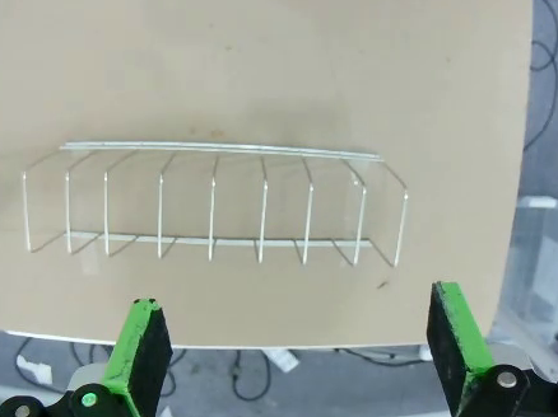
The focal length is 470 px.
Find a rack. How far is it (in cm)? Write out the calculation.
Pixel: (361, 205)
Edges: (212, 260), (216, 144)
Size in pixels = √((216 - 212)² + (260 - 144)²) = 116 px
Actual size ≈ 11.2 cm
Depth = focal length · actual size / size in pixels = 470 · 11.2 / 116 = 45.4 cm
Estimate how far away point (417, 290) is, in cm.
47.7
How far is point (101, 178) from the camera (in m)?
0.41
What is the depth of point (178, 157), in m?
0.41
